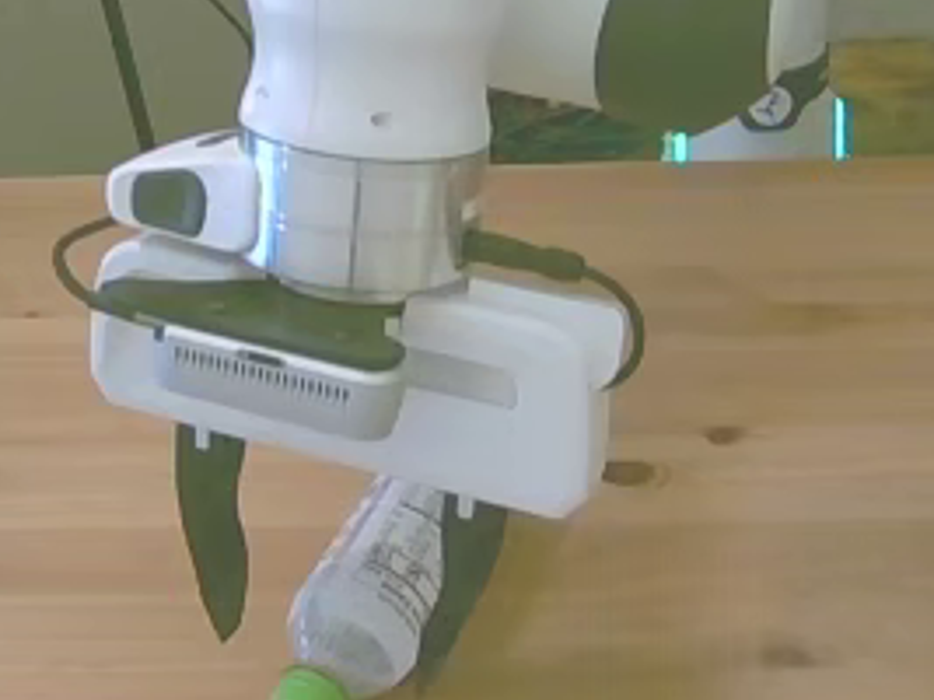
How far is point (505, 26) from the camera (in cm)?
49.9
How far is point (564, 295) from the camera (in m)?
0.47
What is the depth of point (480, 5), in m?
0.44
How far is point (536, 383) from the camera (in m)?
0.47
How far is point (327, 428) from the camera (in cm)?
50.2
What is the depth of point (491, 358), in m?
0.48
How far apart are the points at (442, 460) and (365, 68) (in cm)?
14.6
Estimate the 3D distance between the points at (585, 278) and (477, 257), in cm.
3.9
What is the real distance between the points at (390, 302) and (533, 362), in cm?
5.5
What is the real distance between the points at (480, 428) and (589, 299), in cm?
6.1
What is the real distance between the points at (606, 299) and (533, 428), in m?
0.05
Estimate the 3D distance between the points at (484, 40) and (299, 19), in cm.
6.2
